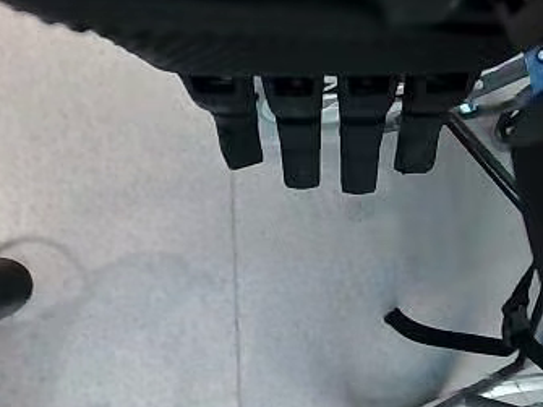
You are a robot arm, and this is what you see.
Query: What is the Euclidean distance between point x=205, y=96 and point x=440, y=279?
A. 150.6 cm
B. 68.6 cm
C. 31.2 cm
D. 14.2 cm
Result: B
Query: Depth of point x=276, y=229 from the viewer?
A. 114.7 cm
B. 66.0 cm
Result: B
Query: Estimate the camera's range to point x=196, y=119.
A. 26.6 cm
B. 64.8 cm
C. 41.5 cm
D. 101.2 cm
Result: B
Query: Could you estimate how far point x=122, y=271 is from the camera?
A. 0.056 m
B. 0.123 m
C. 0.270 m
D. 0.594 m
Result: D
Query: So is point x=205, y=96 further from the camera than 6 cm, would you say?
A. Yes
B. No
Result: A
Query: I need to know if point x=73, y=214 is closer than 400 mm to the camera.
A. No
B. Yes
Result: A
